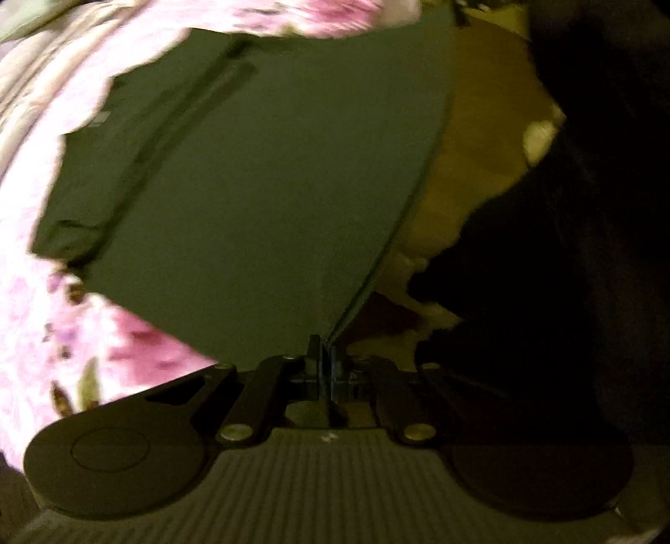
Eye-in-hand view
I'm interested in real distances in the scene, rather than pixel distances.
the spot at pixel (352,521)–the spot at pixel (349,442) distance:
2 cm.
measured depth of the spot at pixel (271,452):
6 cm.
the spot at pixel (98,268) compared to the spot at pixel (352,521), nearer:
The spot at pixel (352,521).
